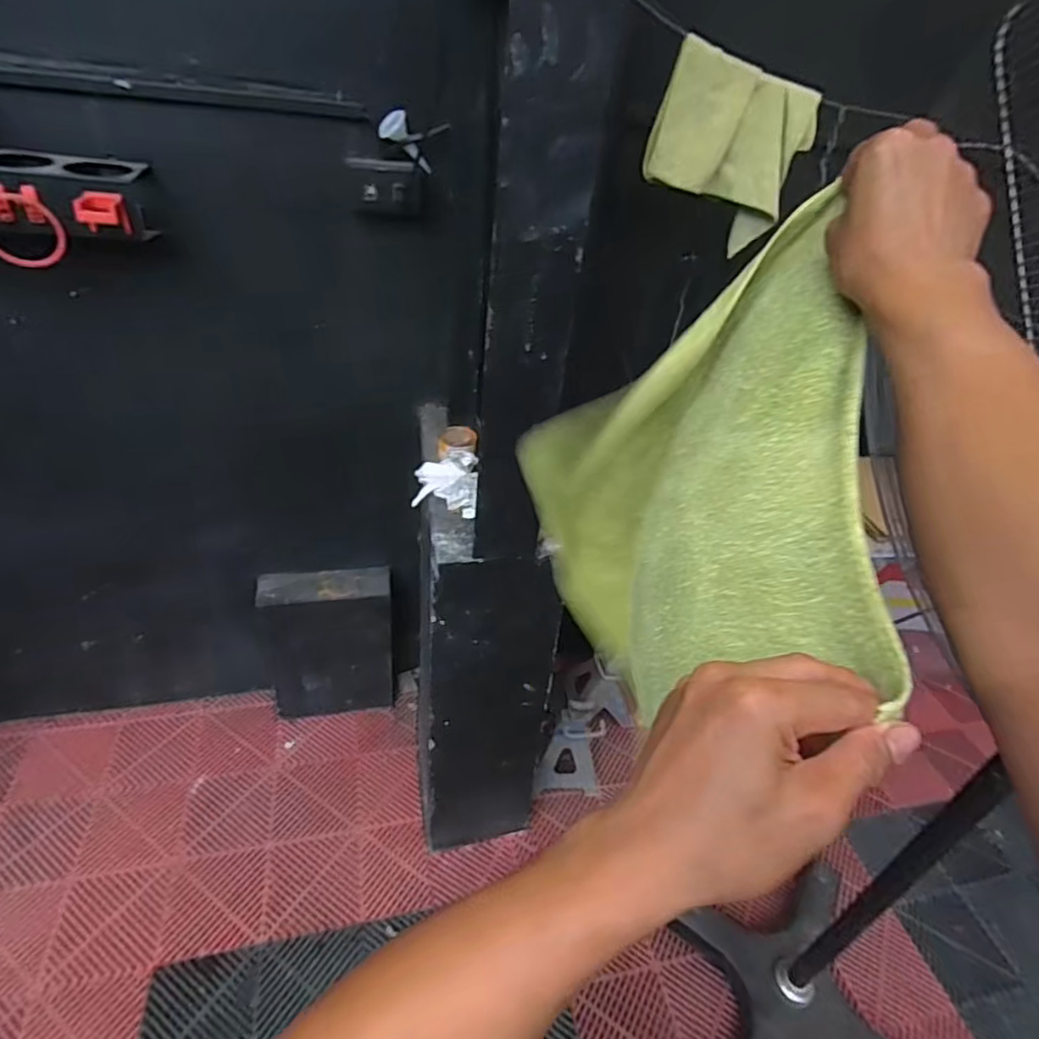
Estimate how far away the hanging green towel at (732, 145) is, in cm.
92.7
